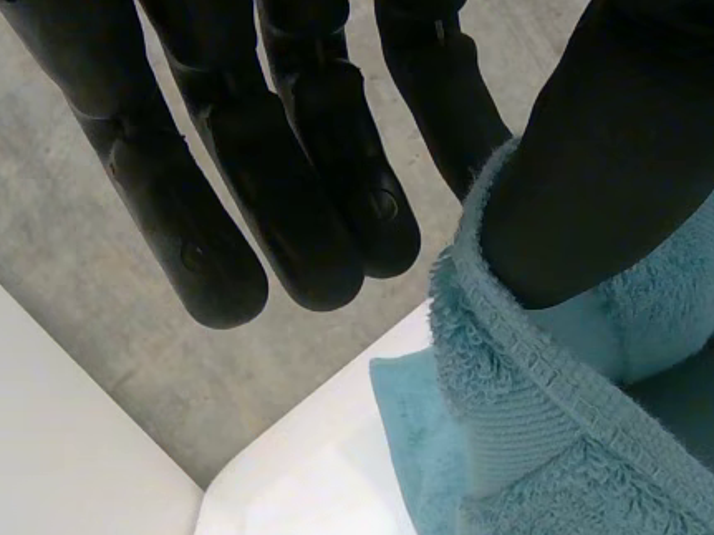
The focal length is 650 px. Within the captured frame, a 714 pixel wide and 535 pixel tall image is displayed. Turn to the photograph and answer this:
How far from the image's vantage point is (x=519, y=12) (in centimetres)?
67.1

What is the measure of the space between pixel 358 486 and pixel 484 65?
445 millimetres

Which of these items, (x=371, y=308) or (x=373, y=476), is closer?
(x=373, y=476)

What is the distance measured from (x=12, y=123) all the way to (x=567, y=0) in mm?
557

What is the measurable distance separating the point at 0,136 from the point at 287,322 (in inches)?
12.56

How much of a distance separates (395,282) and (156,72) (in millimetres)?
309

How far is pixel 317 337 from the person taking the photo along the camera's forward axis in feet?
2.26

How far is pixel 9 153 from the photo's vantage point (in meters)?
0.64

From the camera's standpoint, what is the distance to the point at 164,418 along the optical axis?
682mm

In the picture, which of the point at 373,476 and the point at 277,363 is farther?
the point at 277,363

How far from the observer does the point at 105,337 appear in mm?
666

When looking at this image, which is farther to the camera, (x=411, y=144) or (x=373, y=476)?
(x=411, y=144)

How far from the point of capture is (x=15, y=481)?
0.45m

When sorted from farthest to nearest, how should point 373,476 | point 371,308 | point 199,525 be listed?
point 371,308 → point 199,525 → point 373,476

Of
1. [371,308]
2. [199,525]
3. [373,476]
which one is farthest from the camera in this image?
[371,308]

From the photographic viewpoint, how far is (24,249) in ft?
2.13

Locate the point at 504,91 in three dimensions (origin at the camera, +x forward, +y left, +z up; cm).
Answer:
(67.9, -15.3, 18.1)

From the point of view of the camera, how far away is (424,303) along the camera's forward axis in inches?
26.96

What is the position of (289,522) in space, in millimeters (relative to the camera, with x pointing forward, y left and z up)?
(471, 50, -189)

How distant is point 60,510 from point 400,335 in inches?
13.29

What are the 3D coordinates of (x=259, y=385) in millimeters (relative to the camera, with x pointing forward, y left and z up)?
(689, 103, -125)

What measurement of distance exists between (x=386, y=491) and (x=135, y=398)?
1.180ft

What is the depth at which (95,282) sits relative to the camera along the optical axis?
0.66m
